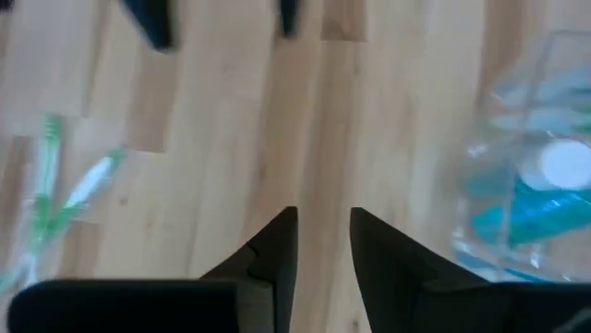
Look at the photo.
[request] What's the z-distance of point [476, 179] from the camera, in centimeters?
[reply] 23 centimeters.
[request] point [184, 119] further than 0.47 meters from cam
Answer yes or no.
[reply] No.
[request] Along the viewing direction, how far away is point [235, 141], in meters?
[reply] 0.27 meters.
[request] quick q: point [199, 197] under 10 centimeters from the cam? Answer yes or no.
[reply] No.
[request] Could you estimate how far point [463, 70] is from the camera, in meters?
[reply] 0.24 meters.
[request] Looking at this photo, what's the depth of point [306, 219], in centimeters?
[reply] 25 centimeters.
